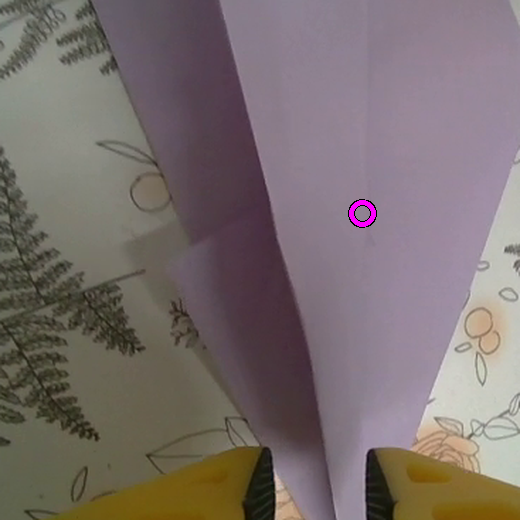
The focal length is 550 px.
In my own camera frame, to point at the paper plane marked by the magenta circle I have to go up.
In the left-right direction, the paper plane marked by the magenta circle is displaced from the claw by 1.0cm to the right.
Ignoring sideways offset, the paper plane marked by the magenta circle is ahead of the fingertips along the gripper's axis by 5.3cm.
